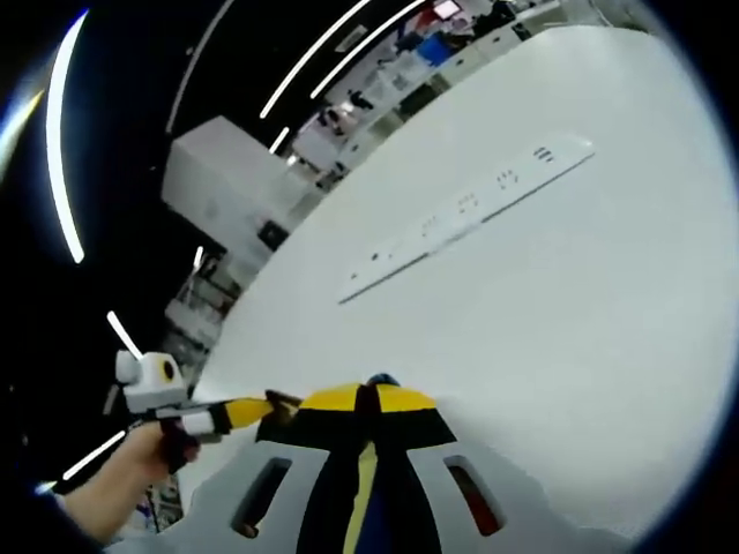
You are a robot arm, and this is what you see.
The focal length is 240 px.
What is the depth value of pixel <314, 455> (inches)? 2 inches
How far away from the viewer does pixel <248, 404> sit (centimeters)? 19 centimeters
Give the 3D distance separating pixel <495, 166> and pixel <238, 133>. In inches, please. 144 inches
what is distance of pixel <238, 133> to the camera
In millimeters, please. 2668 millimeters
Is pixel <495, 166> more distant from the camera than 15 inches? Nope
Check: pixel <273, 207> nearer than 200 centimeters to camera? Nope
